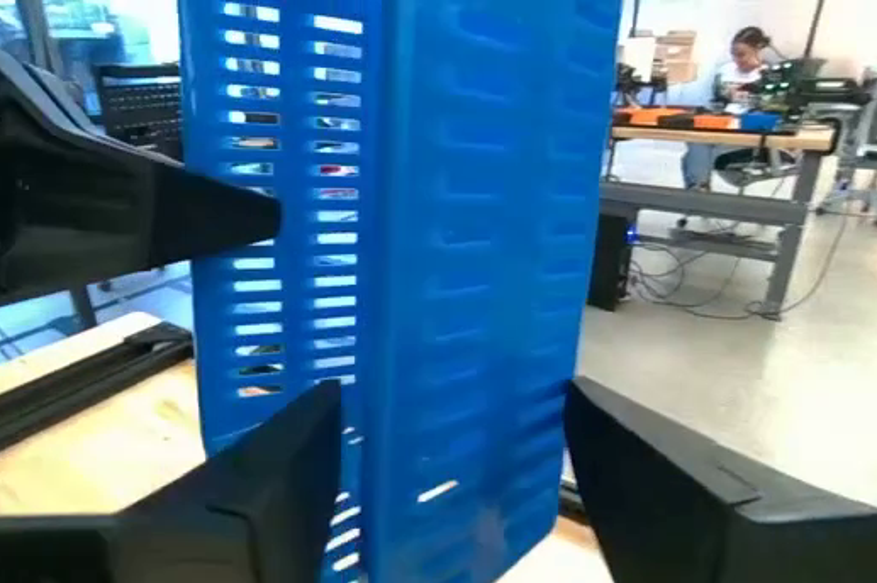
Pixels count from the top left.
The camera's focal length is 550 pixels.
- offset from gripper axis to the blue basket located at (407, 112): 10mm to the left / 54mm up.
